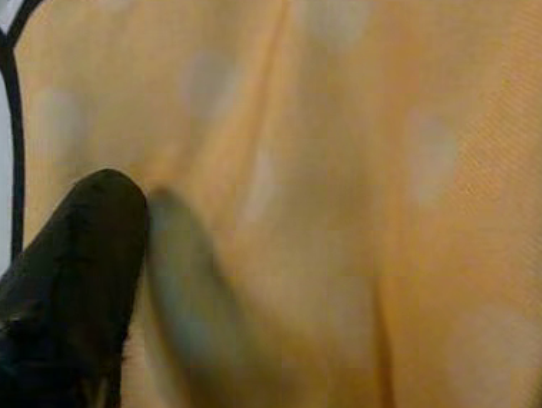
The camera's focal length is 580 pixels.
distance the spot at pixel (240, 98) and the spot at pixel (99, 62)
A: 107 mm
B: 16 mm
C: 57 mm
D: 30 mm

D

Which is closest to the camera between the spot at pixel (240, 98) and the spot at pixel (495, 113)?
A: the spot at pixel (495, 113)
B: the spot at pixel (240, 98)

A

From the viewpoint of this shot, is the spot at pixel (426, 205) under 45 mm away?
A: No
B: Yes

A

